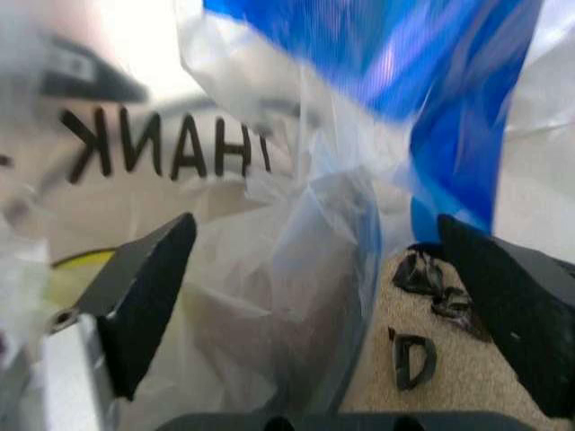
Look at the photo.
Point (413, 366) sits 348 mm from the camera.
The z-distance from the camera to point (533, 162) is 313 mm.
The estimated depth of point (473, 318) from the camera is 372 mm.
